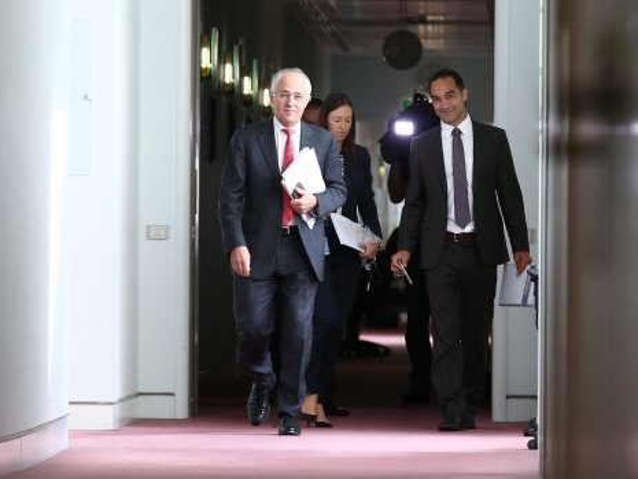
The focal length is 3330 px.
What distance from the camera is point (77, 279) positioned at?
16.3 meters

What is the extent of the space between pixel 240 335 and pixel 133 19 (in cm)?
244

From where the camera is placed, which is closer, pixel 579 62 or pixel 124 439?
pixel 579 62

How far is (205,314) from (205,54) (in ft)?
6.28

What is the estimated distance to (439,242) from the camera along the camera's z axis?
1548 centimetres

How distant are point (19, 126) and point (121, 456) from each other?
1.91m

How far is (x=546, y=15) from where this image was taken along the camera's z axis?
10429 millimetres

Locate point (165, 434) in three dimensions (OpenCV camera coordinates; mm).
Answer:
(-714, 905, 15495)

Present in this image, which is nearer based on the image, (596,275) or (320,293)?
(596,275)

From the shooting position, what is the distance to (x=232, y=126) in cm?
2615

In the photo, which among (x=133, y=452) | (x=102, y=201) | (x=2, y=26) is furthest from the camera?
(x=102, y=201)

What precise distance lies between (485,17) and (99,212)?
2120 cm

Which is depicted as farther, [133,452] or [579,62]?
[133,452]

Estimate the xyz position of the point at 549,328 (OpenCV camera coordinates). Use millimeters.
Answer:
(671, 260, 9703)

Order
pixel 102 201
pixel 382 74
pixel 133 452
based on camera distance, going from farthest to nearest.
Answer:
pixel 382 74 > pixel 102 201 > pixel 133 452

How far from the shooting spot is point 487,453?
13.6m

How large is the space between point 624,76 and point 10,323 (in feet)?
21.7

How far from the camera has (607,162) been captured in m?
5.94

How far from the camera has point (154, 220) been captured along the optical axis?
1725cm

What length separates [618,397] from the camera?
18.0ft

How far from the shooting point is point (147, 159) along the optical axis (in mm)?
17216

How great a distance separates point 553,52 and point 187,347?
26.1 ft

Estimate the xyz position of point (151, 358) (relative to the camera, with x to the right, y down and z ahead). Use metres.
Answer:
(-0.87, 0.62, 17.26)
